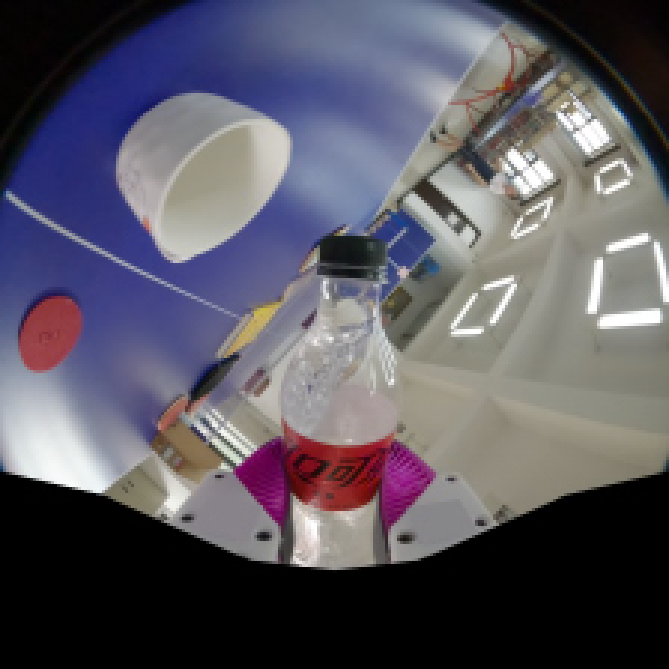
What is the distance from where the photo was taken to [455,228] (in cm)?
715.8

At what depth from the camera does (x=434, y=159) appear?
5595mm

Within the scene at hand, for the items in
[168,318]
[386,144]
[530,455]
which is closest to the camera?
[168,318]

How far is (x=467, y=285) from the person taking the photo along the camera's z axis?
6.89 m

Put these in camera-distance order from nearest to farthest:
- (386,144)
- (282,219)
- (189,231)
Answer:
(189,231), (282,219), (386,144)

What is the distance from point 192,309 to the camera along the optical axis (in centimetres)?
39.2

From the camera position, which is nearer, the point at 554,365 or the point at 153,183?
the point at 153,183

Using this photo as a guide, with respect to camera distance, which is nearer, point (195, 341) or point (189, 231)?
point (189, 231)

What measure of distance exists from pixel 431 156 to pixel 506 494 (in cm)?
700.6

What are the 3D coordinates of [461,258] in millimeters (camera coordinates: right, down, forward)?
(3839, -2287, 7046)

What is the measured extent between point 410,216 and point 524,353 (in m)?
5.20

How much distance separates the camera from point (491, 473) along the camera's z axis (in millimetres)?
2531

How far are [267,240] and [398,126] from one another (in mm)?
392

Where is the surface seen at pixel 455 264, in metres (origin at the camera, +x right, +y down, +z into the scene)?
(3.811, -2.195, 7.450)

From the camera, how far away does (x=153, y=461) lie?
2.38m

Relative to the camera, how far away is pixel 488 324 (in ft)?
14.55

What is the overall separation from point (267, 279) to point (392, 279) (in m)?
6.34

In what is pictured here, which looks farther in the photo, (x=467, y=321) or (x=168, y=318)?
(x=467, y=321)

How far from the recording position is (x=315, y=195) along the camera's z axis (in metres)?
0.46

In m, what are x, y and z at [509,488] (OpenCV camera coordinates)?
(2.046, 1.815, 2.099)

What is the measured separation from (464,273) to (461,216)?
1892 mm

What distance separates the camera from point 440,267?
26.647ft

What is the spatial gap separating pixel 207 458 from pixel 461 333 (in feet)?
18.26
